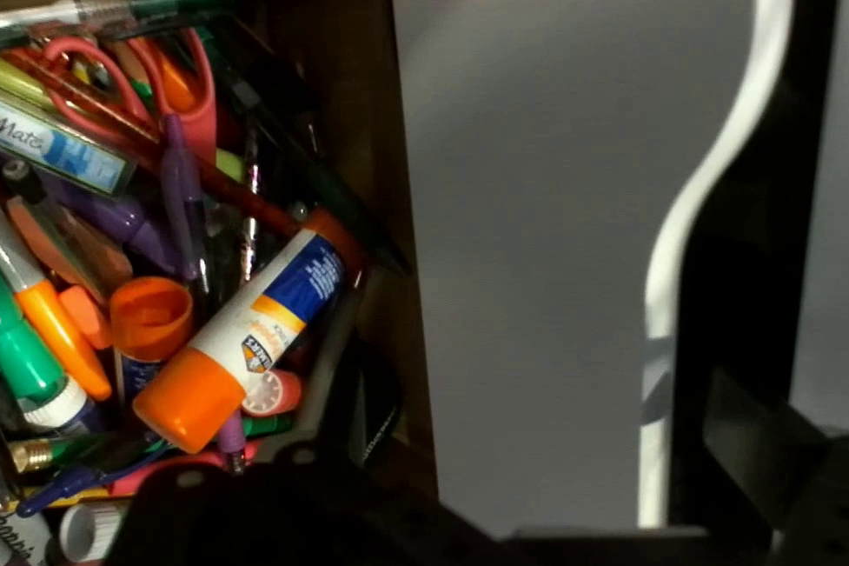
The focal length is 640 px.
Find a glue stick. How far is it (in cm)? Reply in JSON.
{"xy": [184, 405], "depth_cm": 20.7}
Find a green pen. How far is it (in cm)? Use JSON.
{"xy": [29, 366], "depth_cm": 21.8}
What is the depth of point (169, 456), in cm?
25.0
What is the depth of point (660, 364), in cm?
16.2
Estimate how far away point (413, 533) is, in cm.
8.8
